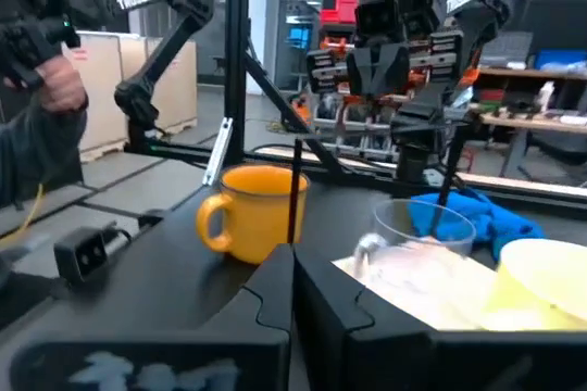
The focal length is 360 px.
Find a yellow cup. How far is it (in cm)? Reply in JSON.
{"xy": [252, 200], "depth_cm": 38.0}
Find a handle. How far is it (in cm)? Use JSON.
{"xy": [219, 202], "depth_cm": 38.8}
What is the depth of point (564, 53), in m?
3.08
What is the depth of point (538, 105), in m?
1.99
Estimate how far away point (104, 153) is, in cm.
302.6
